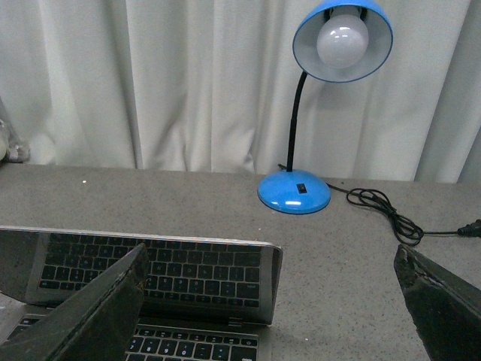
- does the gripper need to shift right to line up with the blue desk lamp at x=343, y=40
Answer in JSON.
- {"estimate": true}
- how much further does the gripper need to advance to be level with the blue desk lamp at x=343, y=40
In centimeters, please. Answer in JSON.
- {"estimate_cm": 31.2}
